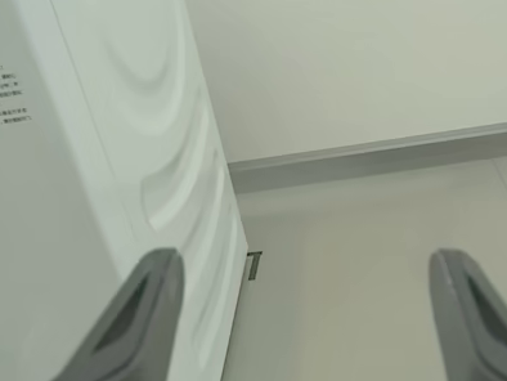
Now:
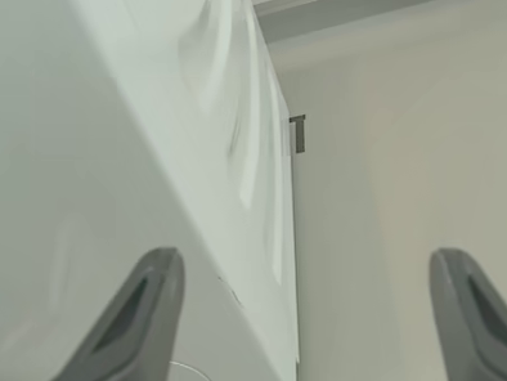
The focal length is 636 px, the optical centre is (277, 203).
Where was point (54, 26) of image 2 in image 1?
[57, 164]
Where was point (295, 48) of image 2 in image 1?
[263, 199]
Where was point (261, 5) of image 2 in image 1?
[237, 163]
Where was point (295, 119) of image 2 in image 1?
[252, 253]
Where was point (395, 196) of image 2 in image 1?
[316, 322]
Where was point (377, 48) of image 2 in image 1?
[331, 205]
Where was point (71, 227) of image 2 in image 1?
[45, 293]
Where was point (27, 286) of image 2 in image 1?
[8, 334]
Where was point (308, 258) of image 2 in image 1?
[237, 362]
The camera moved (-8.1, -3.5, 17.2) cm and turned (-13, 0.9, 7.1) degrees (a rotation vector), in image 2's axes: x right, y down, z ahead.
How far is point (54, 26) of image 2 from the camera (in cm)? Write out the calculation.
Same point in image 1: (57, 164)
Lens distortion: small
Corrected for the turn = (57, 164) rotated by (13, -0.9, -7.1) degrees = (25, 44)
Parallax in x = 25 - 54 = -29 px
Pixels from centre = 25 - 277 = -252 px
Depth = (focal length * move right - pixels from centre * move ahead) / parallax = (636 * (-8.1) - (-252) * 17.2) / (-29) = (-5151.6 - (-4334.4)) / (-29) = -817.2 / (-29) = 28.2 cm
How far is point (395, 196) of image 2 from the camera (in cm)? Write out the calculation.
Same point in image 1: (316, 322)
Lens distortion: small
Corrected for the turn = (316, 322) rotated by (13, -0.9, -7.1) degrees = (311, 172)
Parallax in x = 311 - 395 = -84 px
Pixels from centre = 311 - 277 = 34 px
Depth = (focal length * move right - pixels from centre * move ahead) / parallax = (636 * (-8.1) - 34 * 17.2) / (-84) = (-5151.6 - 584.8) / (-84) = -5736.4 / (-84) = 68.3 cm
